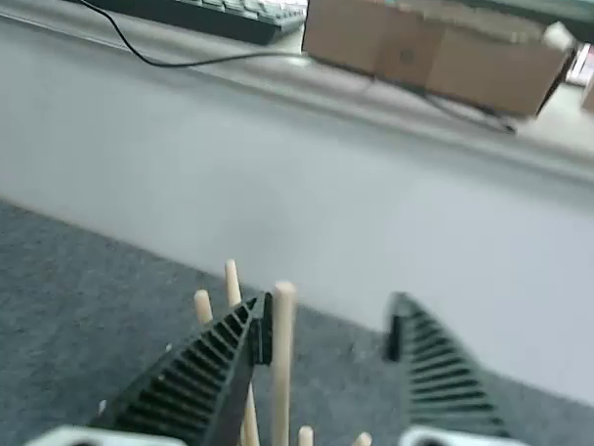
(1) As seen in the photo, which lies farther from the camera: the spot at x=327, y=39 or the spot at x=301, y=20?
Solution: the spot at x=301, y=20
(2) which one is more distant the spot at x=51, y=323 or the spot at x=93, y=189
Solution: the spot at x=93, y=189
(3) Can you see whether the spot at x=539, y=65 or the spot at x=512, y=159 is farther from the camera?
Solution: the spot at x=512, y=159
